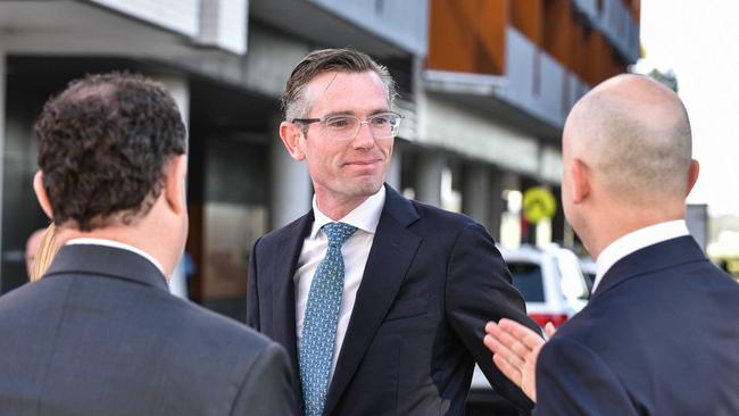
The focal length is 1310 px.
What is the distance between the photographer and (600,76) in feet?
154

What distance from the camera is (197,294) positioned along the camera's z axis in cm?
2742

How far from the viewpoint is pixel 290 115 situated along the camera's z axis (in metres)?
4.29

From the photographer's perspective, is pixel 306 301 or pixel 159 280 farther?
pixel 306 301

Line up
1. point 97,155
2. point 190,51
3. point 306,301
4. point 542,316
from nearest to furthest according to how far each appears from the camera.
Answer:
point 97,155, point 306,301, point 542,316, point 190,51

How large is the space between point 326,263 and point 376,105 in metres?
0.51

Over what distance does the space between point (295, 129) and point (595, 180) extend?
1818 mm

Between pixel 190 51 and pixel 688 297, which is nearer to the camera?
pixel 688 297

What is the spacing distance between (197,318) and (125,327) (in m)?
0.12

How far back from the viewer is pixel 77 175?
7.55 feet

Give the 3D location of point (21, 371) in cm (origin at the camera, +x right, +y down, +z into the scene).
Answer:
(-61, 28, 228)

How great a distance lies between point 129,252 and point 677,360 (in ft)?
3.36

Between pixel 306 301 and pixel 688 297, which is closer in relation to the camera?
pixel 688 297

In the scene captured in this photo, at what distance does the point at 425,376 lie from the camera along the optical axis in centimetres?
376

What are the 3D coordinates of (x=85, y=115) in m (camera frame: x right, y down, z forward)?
(-0.50, -0.16, 2.30)

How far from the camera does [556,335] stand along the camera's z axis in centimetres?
248

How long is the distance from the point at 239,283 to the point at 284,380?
89.9 ft

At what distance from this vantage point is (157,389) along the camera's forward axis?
2.23 m

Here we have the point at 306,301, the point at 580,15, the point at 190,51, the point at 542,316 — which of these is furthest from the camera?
the point at 580,15

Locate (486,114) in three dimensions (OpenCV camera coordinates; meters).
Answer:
(2.92, -2.35, 32.81)

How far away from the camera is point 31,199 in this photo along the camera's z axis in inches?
788

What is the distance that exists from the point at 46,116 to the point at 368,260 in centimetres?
168

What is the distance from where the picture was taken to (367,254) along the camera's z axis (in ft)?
13.1
